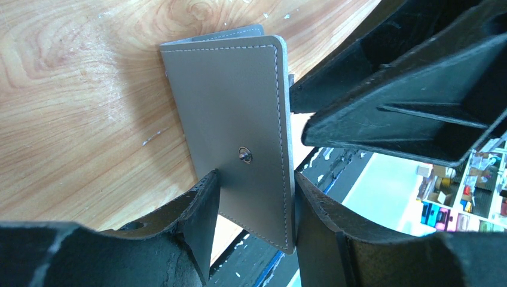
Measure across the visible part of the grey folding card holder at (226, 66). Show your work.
Actual size: about 12.7 cm
Edges: (220, 32), (261, 237)
Size in the image = sqrt((261 - 220)^2 + (237 - 32)^2) = 209 px
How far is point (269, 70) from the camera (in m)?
0.10
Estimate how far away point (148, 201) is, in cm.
15.4
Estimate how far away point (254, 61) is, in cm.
9.9
